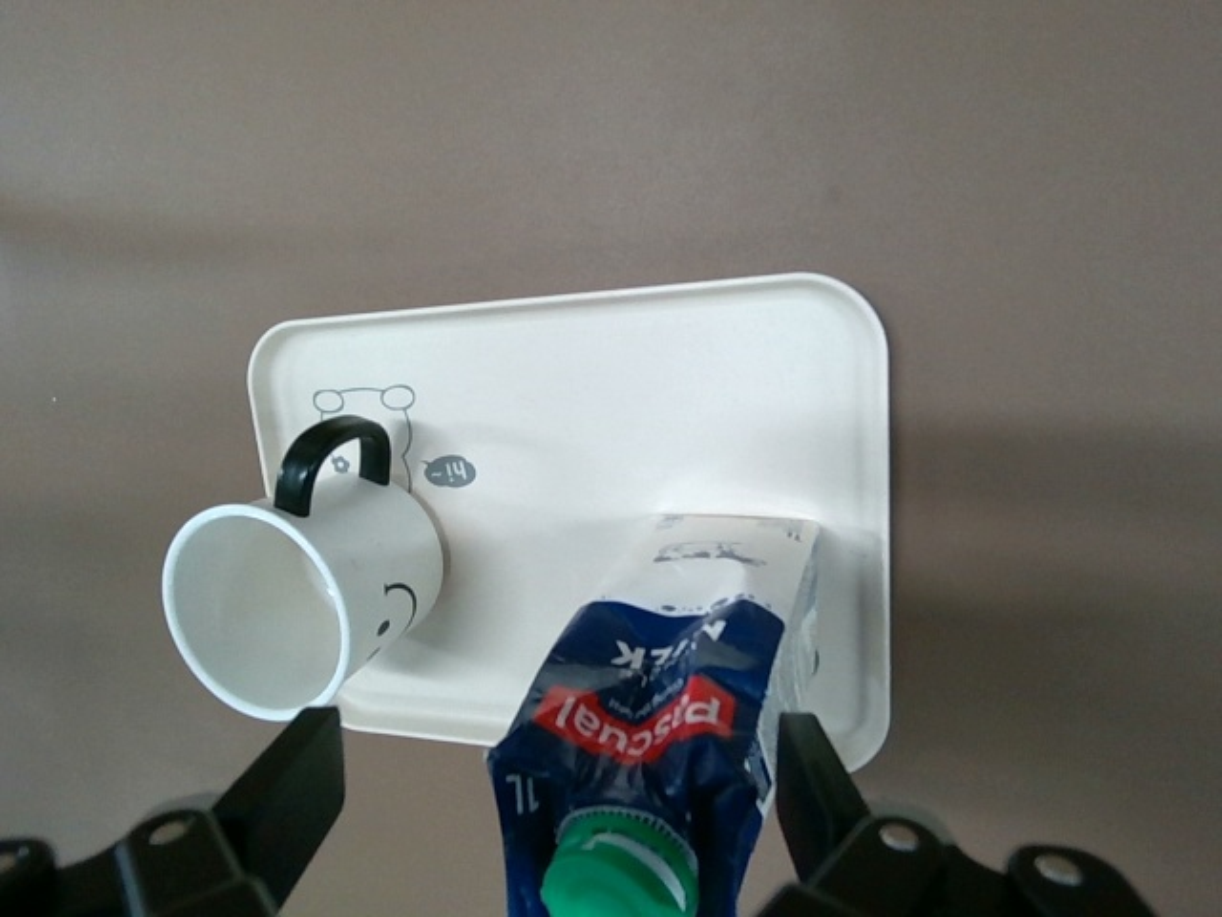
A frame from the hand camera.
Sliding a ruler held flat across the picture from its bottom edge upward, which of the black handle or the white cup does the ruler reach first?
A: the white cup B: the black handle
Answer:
A
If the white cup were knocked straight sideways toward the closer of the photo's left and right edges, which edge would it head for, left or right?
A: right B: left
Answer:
B
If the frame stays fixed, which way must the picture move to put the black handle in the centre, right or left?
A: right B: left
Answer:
A
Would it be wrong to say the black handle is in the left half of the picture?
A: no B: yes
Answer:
A
